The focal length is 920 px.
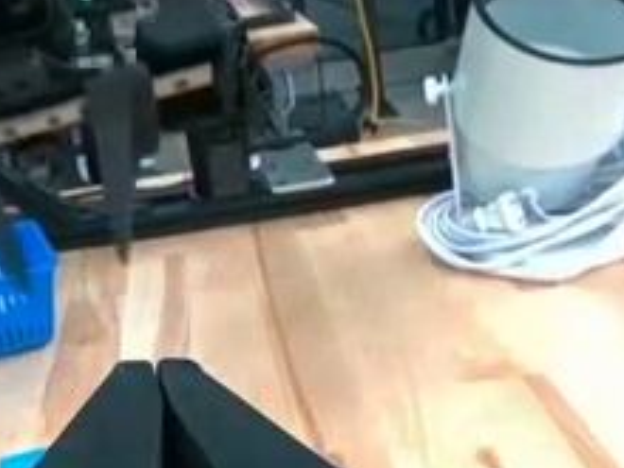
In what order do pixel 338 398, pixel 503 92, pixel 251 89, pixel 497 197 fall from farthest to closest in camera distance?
pixel 251 89 → pixel 497 197 → pixel 503 92 → pixel 338 398

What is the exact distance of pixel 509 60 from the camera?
0.548 m

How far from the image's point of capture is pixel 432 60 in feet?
16.448

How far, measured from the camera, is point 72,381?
1.747 ft

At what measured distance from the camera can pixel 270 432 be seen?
8.5 cm

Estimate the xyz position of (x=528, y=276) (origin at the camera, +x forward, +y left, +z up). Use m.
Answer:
(0.605, -0.126, -0.026)

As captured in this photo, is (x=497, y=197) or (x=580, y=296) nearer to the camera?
(x=580, y=296)

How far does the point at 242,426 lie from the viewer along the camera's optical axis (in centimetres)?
8.6

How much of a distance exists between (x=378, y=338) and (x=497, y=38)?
0.584ft

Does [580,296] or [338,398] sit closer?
[338,398]

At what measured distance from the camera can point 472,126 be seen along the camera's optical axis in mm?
605

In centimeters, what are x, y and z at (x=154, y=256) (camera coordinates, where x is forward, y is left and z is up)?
(71.8, 12.4, -1.8)

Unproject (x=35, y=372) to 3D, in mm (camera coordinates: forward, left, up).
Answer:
(544, 168, -85)

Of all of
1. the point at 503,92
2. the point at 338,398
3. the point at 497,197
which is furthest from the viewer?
the point at 497,197

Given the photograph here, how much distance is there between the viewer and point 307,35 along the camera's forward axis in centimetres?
172.5

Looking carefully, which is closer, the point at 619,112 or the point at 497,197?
the point at 619,112

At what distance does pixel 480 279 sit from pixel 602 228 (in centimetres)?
7.7

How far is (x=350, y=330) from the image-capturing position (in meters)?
0.564

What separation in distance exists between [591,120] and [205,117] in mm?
245

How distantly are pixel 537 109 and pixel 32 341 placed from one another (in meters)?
0.333

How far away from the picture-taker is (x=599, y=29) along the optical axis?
60.4cm

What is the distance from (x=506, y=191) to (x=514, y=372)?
0.157 metres

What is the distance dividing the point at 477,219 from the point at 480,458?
225 millimetres
